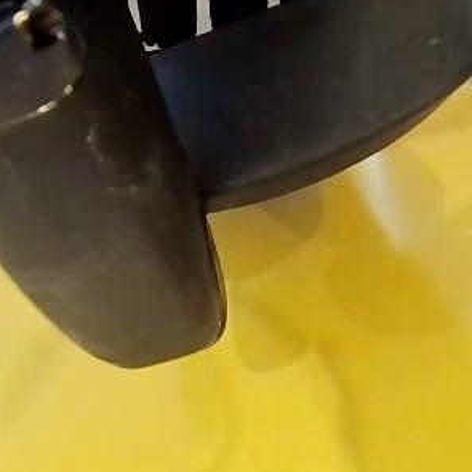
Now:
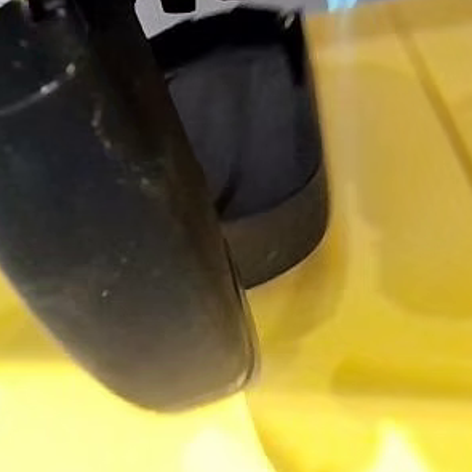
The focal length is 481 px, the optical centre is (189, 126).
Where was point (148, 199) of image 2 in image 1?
on the gripper
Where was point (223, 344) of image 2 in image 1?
on the gripper
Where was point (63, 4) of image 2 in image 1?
on the gripper
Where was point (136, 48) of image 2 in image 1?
on the gripper
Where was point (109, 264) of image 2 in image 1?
on the gripper
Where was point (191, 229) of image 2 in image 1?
on the gripper
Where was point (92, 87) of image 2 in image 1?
on the gripper
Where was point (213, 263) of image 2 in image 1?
on the gripper
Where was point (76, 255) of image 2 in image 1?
on the gripper
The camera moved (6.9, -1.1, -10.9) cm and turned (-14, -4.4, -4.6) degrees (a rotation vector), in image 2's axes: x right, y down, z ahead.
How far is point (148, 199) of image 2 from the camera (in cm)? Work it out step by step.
In image 1: it moves with the camera, so can't triangulate
Depth ≈ 6.5 cm
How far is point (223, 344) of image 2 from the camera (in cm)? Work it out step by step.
In image 1: it moves with the camera, so can't triangulate
Depth ≈ 8.2 cm
